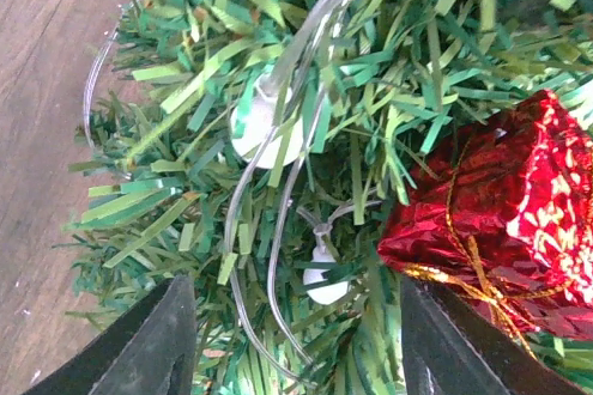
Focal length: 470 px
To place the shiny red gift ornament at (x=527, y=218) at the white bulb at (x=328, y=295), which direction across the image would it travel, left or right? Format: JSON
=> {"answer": "left"}
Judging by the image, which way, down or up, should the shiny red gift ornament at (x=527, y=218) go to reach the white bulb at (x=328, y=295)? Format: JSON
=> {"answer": "down"}
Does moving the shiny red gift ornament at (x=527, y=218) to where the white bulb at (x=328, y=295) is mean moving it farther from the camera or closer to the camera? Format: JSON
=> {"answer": "farther"}
